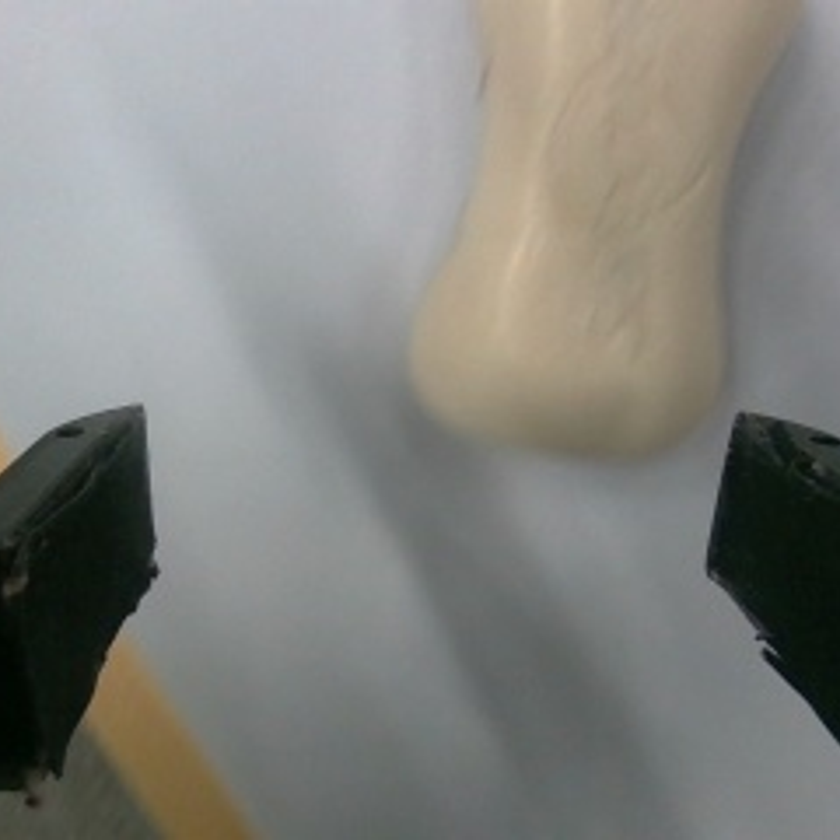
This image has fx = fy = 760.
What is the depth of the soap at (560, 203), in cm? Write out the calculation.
Real size ~ 4.0 cm
Edges: (472, 186), (723, 237)
Size in pixels = sqrt((723 - 472)**2 + (237 - 186)**2) = 256 px
Distance from the camera = focal length * real size / size in pixels = 760 * 4.0 / 256 = 11.9 cm
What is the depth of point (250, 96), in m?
0.146
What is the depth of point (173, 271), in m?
0.152
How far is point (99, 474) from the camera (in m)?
0.083
